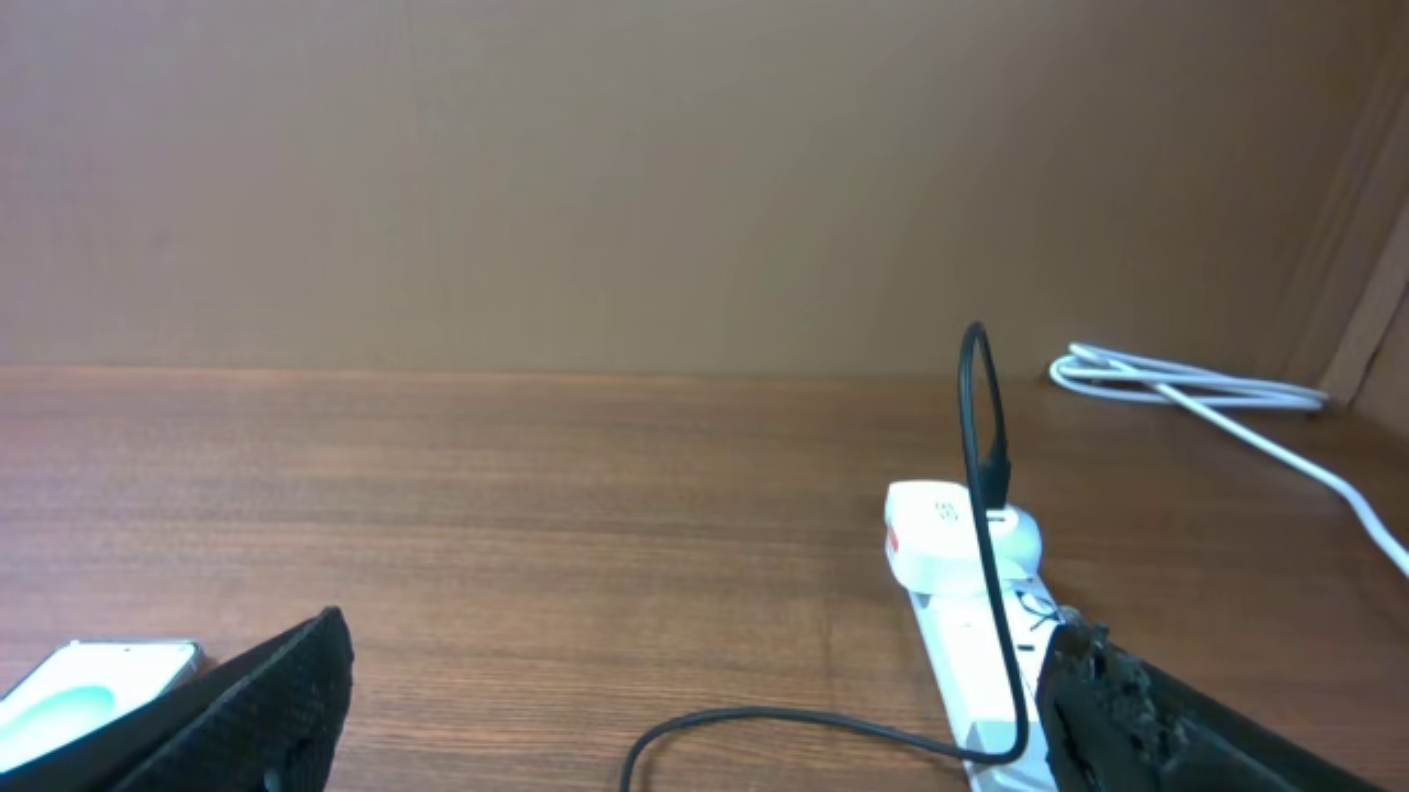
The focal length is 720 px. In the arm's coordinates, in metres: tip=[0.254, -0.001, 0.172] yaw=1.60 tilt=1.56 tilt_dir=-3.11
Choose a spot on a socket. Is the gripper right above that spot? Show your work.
Socket: at (960, 641)
Going straight down, the gripper lands: below the picture
Gap right in the picture ≈ 0.120 m
Gap up in the picture ≈ 0.173 m
Picture right, in the arm's axes = (cos(yaw), sin(yaw)) = (cos(1.60), sin(1.60)) = (-0.029, 1.000)
Picture up, in the arm's axes = (-sin(yaw), cos(yaw)) = (-1.000, -0.029)
Move = gap right × picture right + gap up × picture up = 0.120 × (-0.029, 1.000) + 0.173 × (-1.000, -0.029) = (-0.176, 0.115) m
Target = tip + move = (0.254, -0.001) + (-0.176, 0.115) = (0.078, 0.114) m
Distance to move = √((-0.176)² + 0.115²) = 0.210 m
Lined up (within 0.02 m)? 0.210 ≥ 0.02, so no
